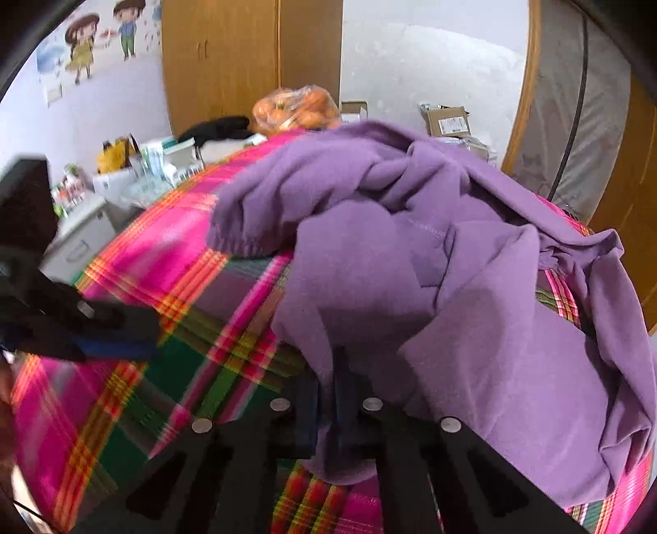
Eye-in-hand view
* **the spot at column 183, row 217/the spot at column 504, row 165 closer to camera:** spot at column 183, row 217
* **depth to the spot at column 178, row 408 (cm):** 11.5
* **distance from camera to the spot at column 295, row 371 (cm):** 13.6
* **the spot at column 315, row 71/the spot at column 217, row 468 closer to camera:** spot at column 217, row 468
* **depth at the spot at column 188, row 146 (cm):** 47.7
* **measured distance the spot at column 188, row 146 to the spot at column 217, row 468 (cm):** 65.3
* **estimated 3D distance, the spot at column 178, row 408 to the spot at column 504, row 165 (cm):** 149.8
